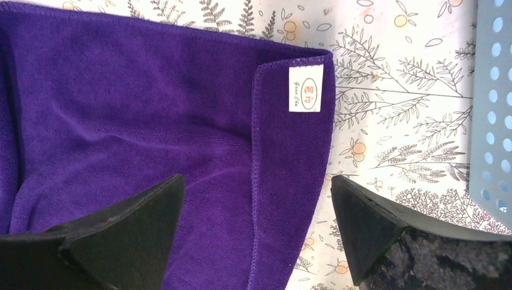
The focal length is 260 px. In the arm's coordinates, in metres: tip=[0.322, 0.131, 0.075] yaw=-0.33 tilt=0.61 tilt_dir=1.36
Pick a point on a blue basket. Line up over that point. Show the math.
Blue basket: at (491, 90)
Where the gripper would land: (263, 149)
Error right in the image ≈ 0.153 m
Error up in the image ≈ 0.048 m
Image right, in the arm's axes = (cos(yaw), sin(yaw)) = (cos(-0.33), sin(-0.33)) = (0.946, -0.324)
Image up, in the arm's axes = (-sin(yaw), cos(yaw)) = (0.324, 0.946)
Move = error right × image right + error up × image up = 0.153 × (0.946, -0.324) + 0.048 × (0.324, 0.946) = (0.160, -0.004) m
New position = tip + move = (0.322, 0.131) + (0.160, -0.004) = (0.482, 0.127) m
Distance to move = √(0.160² + (-0.004)²) = 0.160 m
Lined up already (within 0.02 m)? 0.160 ≥ 0.02, so no
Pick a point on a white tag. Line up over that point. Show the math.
White tag: at (305, 87)
Where the gripper would land: (263, 149)
Error right in the image ≈ 0.030 m
Error up in the image ≈ 0.048 m
Image right, in the arm's axes = (cos(yaw), sin(yaw)) = (cos(-0.33), sin(-0.33)) = (0.946, -0.324)
Image up, in the arm's axes = (-sin(yaw), cos(yaw)) = (0.324, 0.946)
Move = error right × image right + error up × image up = 0.030 × (0.946, -0.324) + 0.048 × (0.324, 0.946) = (0.044, 0.036) m
New position = tip + move = (0.322, 0.131) + (0.044, 0.036) = (0.366, 0.167) m
Distance to move = √(0.044² + 0.036²) = 0.057 m
Lined up already (within 0.02 m)? 0.057 ≥ 0.02, so no
